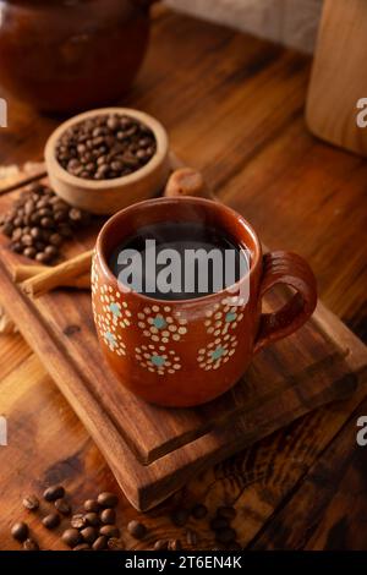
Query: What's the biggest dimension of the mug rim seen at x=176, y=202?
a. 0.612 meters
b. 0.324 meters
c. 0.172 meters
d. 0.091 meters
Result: d
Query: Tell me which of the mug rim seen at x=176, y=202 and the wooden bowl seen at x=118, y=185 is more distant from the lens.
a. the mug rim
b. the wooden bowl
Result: b
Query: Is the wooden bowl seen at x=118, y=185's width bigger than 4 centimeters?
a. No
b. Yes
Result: b
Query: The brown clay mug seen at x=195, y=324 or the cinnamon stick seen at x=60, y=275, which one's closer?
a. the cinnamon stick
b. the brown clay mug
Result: b
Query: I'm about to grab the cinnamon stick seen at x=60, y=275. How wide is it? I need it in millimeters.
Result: 13 millimeters
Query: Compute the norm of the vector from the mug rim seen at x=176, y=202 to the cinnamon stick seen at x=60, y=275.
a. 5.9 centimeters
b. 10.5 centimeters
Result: b
